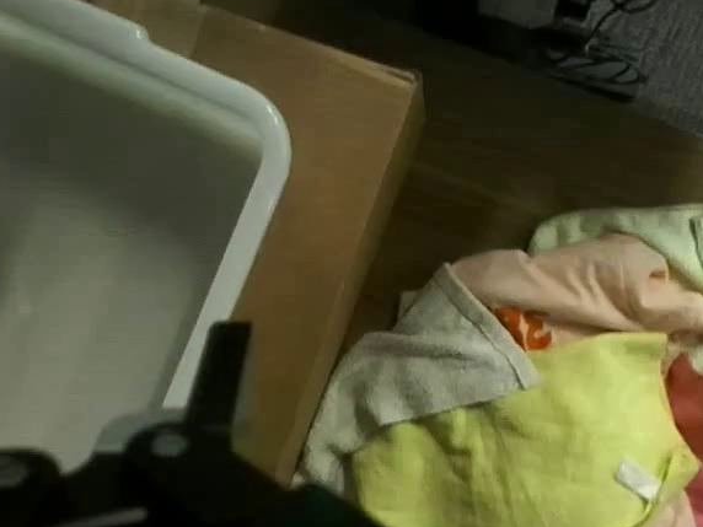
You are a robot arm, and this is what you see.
The depth of the point at (x=594, y=224) is 77.7 cm.
From the viewpoint of this photo, the point at (x=96, y=364) is 56.2 cm away.
Seen from the camera, the point at (x=650, y=450) lies further off than the point at (x=172, y=473) by about 61.6 cm.
